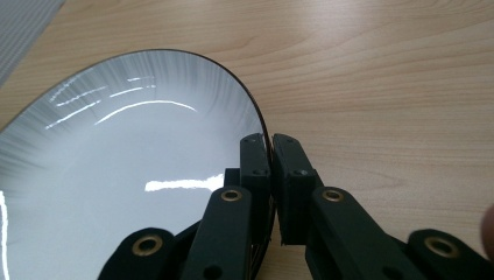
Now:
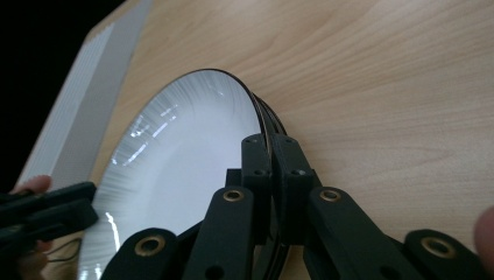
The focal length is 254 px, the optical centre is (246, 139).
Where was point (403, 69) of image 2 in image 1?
[370, 102]
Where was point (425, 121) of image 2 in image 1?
[385, 151]
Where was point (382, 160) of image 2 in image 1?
[347, 179]
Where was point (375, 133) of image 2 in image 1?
[342, 153]
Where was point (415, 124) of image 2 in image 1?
[377, 152]
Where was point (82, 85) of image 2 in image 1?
out of view
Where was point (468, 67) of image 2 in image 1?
[420, 113]
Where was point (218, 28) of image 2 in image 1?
[186, 10]
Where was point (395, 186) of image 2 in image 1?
hidden
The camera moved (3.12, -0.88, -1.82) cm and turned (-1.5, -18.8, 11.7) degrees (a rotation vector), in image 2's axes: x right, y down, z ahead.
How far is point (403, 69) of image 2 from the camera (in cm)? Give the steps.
Same point in image 1: (370, 102)
Lens distortion: small
With the camera's turn undone = (370, 102) rotated by (1.5, 18.8, -11.7) degrees = (484, 44)
Parallax in x = 484 - 403 = 81 px
Pixels from centre = 484 - 246 = 238 px
Depth = (focal length × move right - pixels from centre × move ahead) / parallax = (254 × 3.12 - 238 × (-1.82)) / 81 = (792.48 - (-433.16)) / 81 = 1225.64 / 81 = 15.1 cm
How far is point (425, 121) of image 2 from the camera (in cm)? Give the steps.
Same point in image 1: (385, 151)
Lens distortion: small
With the camera's turn undone = (385, 151) rotated by (1.5, 18.8, -11.7) degrees = (521, 100)
Parallax in x = 521 - 425 = 96 px
Pixels from centre = 521 - 246 = 275 px
Depth = (focal length × move right - pixels from centre × move ahead) / parallax = (254 × 3.12 - 275 × (-1.82)) / 96 = (792.48 - (-500.5)) / 96 = 1292.98 / 96 = 13.5 cm
